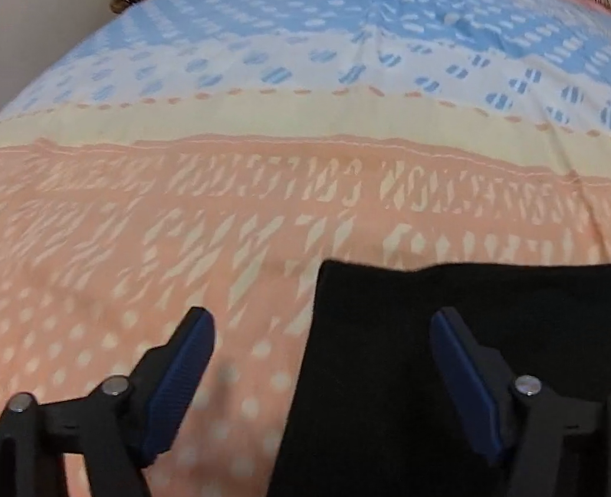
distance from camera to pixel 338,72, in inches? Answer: 11.0 inches
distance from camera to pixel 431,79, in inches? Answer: 10.7 inches
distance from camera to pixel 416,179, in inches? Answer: 7.9 inches
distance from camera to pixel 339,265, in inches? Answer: 6.4 inches
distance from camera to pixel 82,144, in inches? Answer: 9.9 inches
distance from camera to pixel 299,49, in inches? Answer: 12.6 inches
